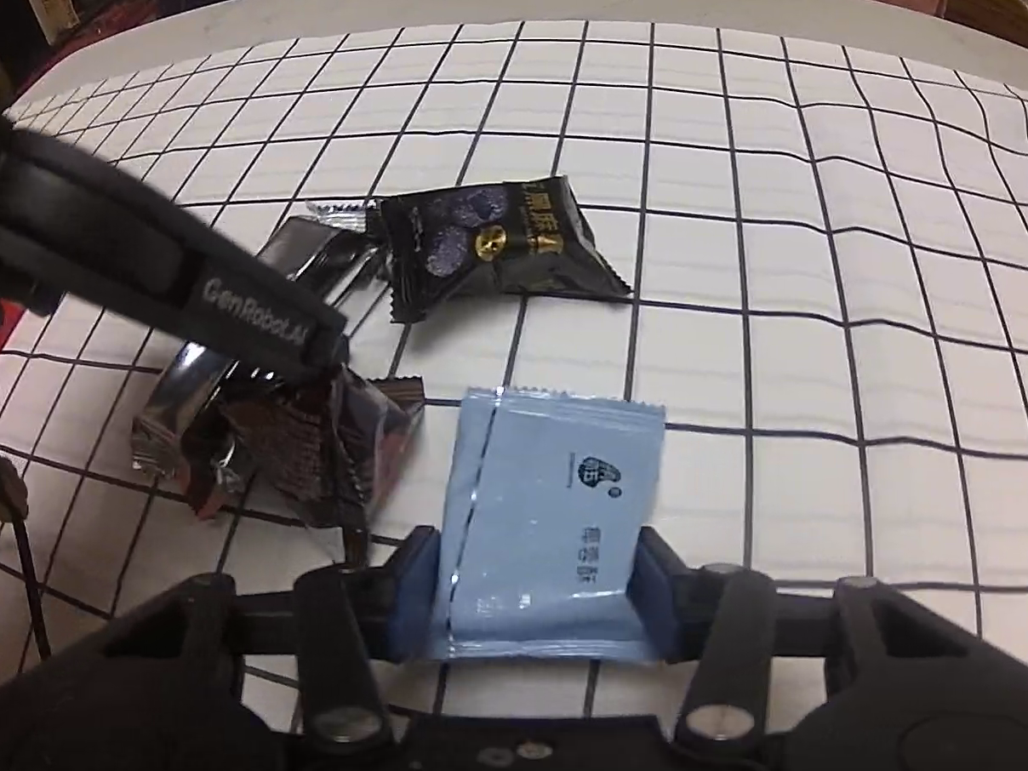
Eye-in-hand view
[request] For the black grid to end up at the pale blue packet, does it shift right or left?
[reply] Left.
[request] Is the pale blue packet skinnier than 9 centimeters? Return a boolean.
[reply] True
